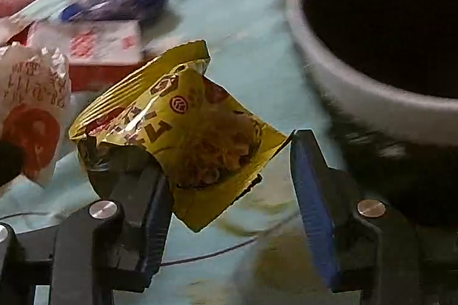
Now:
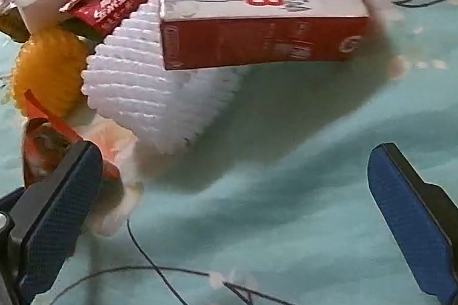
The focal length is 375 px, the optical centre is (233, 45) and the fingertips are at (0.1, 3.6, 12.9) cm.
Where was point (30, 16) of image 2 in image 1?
out of view
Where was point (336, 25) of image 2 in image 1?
[121, 69]
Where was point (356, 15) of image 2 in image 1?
[131, 63]
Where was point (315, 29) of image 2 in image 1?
[106, 71]
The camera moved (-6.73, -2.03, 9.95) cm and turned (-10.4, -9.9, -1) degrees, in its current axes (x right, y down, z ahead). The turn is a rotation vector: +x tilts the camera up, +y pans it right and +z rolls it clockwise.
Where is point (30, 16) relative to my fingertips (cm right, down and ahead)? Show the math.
Same point in image 1: out of view, so can't triangulate
Estimated depth: about 20.7 cm
Right of the camera: about -12.5 cm
Down from the camera: about -1.8 cm
Offset = (right, down, depth) - fingertips = (-12.5, -1.8, 20.7) - (0.1, 3.6, 12.9) = (-12.6, -5.4, 7.8) cm
Between the fingers? no
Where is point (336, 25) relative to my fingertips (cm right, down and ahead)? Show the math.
Same point in image 1: (121, 69)
Lens distortion: small
Without the rotation = (121, 69) rotated by (10.4, 9.9, 1) degrees = (189, 0)
Parallax in x = 189 - 336 = -147 px
Pixels from centre = 189 - 233 = -44 px
Depth = (focal length * move right - pixels from centre * move ahead) / parallax = (375 * (-6.73) - (-44) * 9.95) / (-147) = (-2523.75 - (-437.8)) / (-147) = -2085.95 / (-147) = 14.2 cm
Right of the camera = (x - centre x) * depth / focal length = (336 - 233) * 14.2 / 375 = 3.9 cm
Down from the camera = (y - centre y) * depth / focal length = (25 - 45) * 14.2 / 375 = -0.8 cm
Offset = (right, down, depth) - fingertips = (3.9, -0.8, 14.2) - (0.1, 3.6, 12.9) = (3.8, -4.4, 1.3) cm
Between the fingers? no
